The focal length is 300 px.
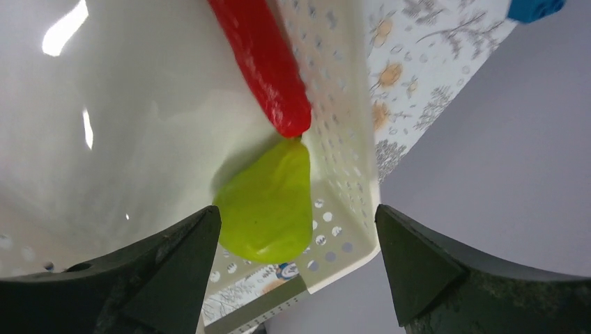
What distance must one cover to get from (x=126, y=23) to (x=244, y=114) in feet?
0.268

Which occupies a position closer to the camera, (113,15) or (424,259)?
(424,259)

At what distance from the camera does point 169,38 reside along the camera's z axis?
0.156m

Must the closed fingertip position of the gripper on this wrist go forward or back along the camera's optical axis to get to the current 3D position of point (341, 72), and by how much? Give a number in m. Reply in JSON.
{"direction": "back", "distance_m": 0.020}

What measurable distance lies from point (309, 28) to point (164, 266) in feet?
0.371

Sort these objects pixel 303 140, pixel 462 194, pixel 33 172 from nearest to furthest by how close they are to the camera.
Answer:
1. pixel 33 172
2. pixel 303 140
3. pixel 462 194

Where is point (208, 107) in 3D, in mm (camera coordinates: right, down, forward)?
(-56, -40, 189)

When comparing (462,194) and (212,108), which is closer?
(212,108)

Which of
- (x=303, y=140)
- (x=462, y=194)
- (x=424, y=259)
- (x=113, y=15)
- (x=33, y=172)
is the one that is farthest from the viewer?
(x=462, y=194)

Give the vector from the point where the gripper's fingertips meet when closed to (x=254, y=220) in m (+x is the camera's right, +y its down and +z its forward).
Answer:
(-0.027, 0.014, 0.045)

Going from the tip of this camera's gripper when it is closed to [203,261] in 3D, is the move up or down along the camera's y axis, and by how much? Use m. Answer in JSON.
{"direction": "down", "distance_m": 0.019}

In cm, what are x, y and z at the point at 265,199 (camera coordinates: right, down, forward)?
(-2.1, 1.9, 19.7)

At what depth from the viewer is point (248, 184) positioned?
0.670 feet

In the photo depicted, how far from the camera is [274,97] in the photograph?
0.569 ft

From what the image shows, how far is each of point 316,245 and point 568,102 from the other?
23.5cm

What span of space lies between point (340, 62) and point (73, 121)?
0.147 m

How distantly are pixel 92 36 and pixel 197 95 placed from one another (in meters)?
0.057

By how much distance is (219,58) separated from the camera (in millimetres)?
172

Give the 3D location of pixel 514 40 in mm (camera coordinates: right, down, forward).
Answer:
(191, -116, 264)

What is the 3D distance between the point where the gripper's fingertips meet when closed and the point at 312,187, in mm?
111

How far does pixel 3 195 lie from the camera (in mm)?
176

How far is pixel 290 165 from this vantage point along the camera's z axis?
0.673 ft

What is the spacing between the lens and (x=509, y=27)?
0.829ft

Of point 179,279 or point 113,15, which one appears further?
point 113,15

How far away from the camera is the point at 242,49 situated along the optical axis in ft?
0.513

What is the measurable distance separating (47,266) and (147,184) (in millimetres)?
102

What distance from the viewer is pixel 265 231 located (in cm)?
19.3
